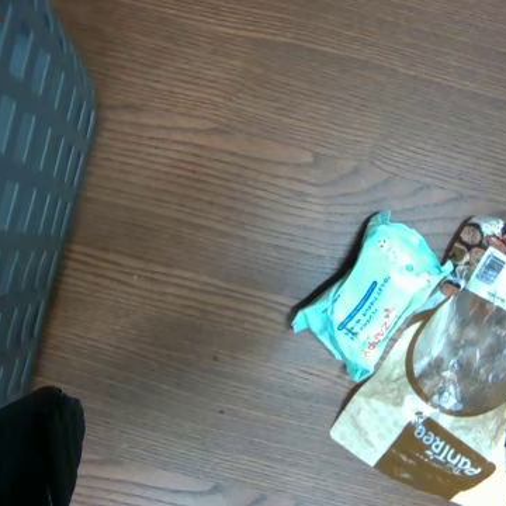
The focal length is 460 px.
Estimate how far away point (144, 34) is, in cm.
38.1
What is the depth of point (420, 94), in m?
0.40
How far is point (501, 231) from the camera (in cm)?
38.7
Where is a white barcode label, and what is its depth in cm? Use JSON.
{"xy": [503, 283], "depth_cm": 36.1}
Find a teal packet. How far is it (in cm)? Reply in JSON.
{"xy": [353, 316], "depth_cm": 35.3}
